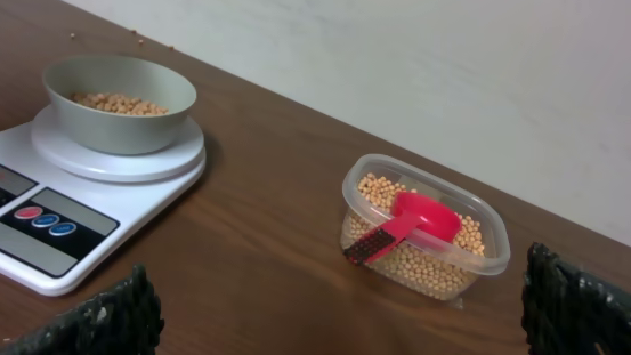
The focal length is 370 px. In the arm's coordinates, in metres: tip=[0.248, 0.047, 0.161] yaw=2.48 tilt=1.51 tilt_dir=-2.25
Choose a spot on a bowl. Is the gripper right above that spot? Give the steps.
Bowl: at (113, 132)
Spot straight below the gripper: below the picture
Gap right in the picture ≈ -0.146 m
Gap up in the picture ≈ 0.196 m
Picture right, in the arm's axes = (cos(yaw), sin(yaw)) = (cos(2.48), sin(2.48)) = (-0.789, 0.614)
Picture up, in the arm's axes = (-sin(yaw), cos(yaw)) = (-0.614, -0.789)
Move = gap right * picture right + gap up * picture up = -0.146 * (-0.789, 0.614) + 0.196 * (-0.614, -0.789) = (-0.005, -0.244) m
Target = tip + move = (0.248, 0.047) + (-0.005, -0.244) = (0.243, -0.197) m
Length of the move = sqrt((-0.005)^2 + (-0.244)^2) = 0.244 m
Lined up (within 0.02 m)? 0.244 >= 0.02, so no
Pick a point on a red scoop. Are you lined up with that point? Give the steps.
Red scoop: at (420, 212)
Spot straight below the gripper: below the picture
Gap right in the picture ≈ 0.116 m
Gap up in the picture ≈ 0.204 m
Picture right, in the arm's axes = (cos(yaw), sin(yaw)) = (cos(2.48), sin(2.48)) = (-0.789, 0.614)
Picture up, in the arm's axes = (-sin(yaw), cos(yaw)) = (-0.614, -0.789)
Move = gap right * picture right + gap up * picture up = 0.116 * (-0.789, 0.614) + 0.204 * (-0.614, -0.789) = (-0.217, -0.090) m
Target = tip + move = (0.248, 0.047) + (-0.217, -0.090) = (0.031, -0.043) m
Length of the move = sqrt((-0.217)^2 + (-0.090)^2) = 0.235 m
Lined up (within 0.02 m)? 0.235 >= 0.02, so no
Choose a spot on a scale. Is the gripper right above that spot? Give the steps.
Scale: at (63, 198)
Spot straight below the gripper: below the picture
Gap right in the picture ≈ -0.164 m
Gap up in the picture ≈ 0.164 m
Picture right, in the arm's axes = (cos(yaw), sin(yaw)) = (cos(2.48), sin(2.48)) = (-0.789, 0.614)
Picture up, in the arm's axes = (-sin(yaw), cos(yaw)) = (-0.614, -0.789)
Move = gap right * picture right + gap up * picture up = -0.164 * (-0.789, 0.614) + 0.164 * (-0.614, -0.789) = (0.029, -0.230) m
Target = tip + move = (0.248, 0.047) + (0.029, -0.230) = (0.277, -0.183) m
Length of the move = sqrt(0.029^2 + (-0.230)^2) = 0.232 m
Lined up (within 0.02 m)? 0.232 >= 0.02, so no
